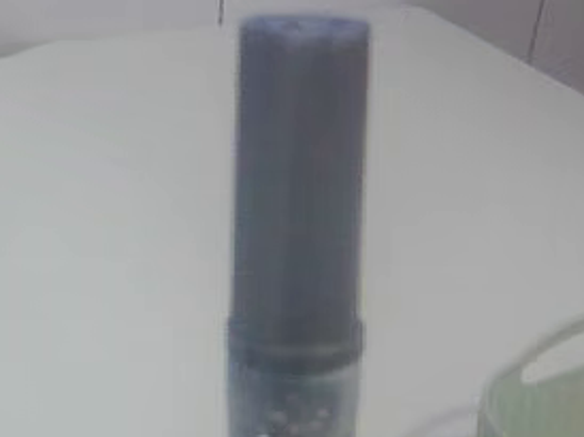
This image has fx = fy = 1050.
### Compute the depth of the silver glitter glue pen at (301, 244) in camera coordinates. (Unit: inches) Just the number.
3.8

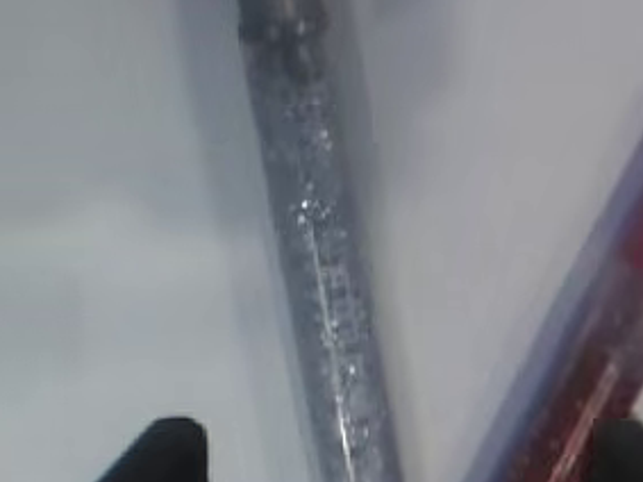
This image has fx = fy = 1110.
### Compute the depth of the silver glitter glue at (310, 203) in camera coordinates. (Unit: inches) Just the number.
7.0

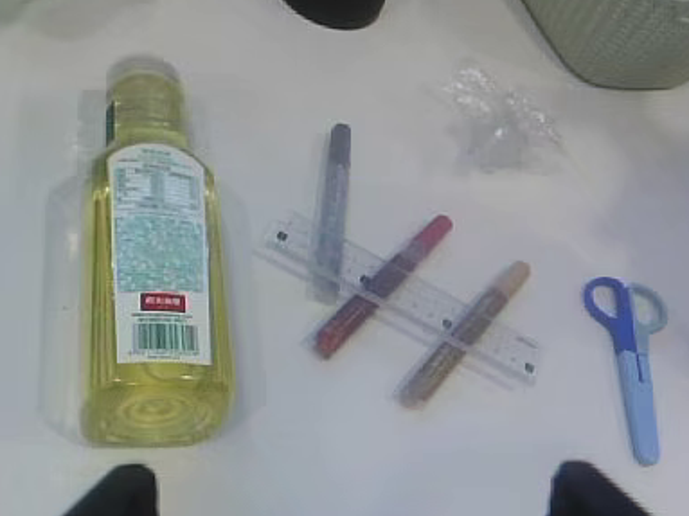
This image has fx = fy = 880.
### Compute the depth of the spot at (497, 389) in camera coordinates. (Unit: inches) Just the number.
18.7

